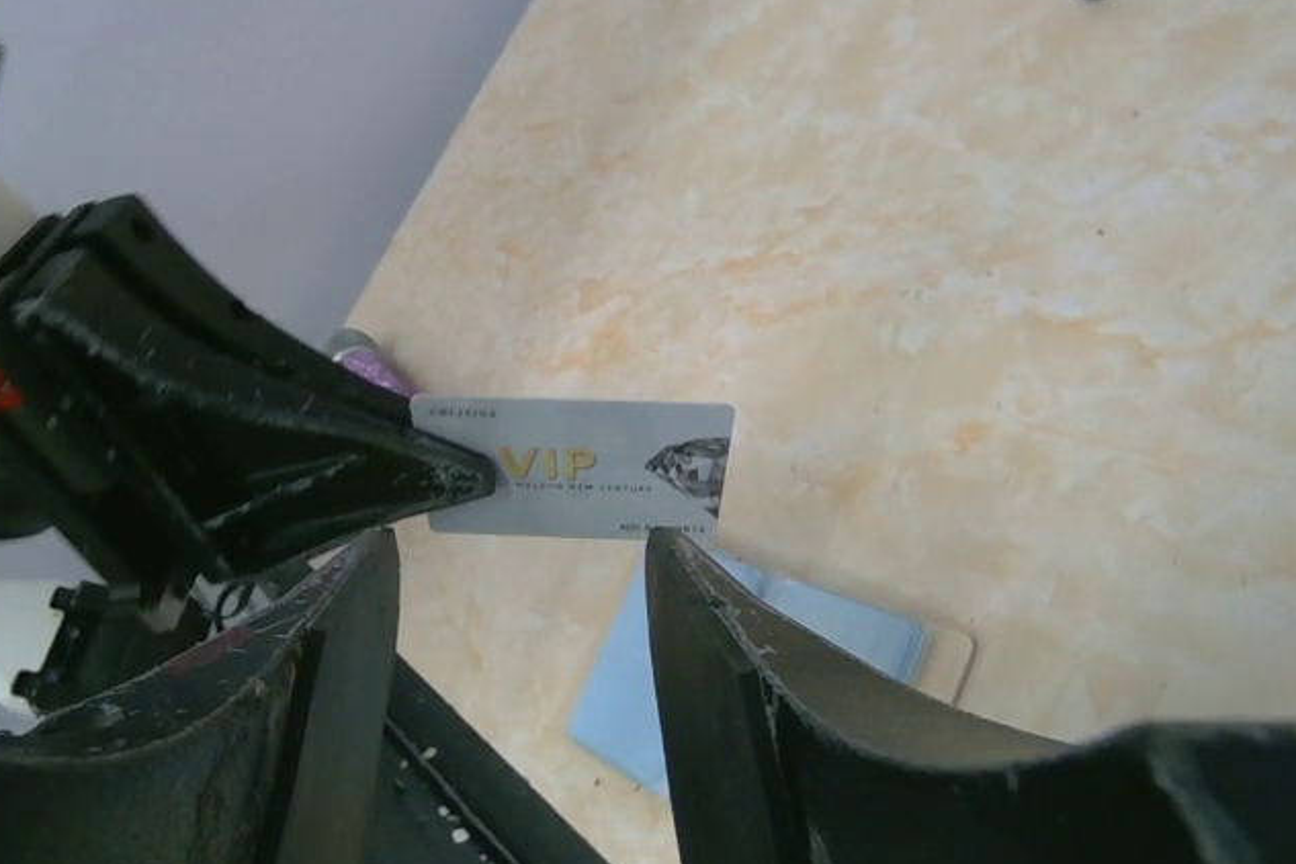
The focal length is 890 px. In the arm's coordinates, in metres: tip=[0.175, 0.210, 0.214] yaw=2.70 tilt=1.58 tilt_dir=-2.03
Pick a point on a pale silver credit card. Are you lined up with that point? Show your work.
Pale silver credit card: at (607, 463)
Going straight down, the gripper lands at: (994, 821)
Offset right in the image ≈ -0.029 m
Offset up in the image ≈ 0.070 m
Image right, in the arm's axes = (cos(yaw), sin(yaw)) = (cos(2.70), sin(2.70)) = (-0.904, 0.427)
Image up, in the arm's axes = (-sin(yaw), cos(yaw)) = (-0.427, -0.904)
Move = offset right × image right + offset up × image up = -0.029 × (-0.904, 0.427) + 0.070 × (-0.427, -0.904) = (-0.004, -0.076) m
Target = tip + move = (0.175, 0.210) + (-0.004, -0.076) = (0.171, 0.134) m
Length of the move = √((-0.004)² + (-0.076)²) = 0.076 m
Lined up (within 0.02 m)? 0.076 ≥ 0.02, so no
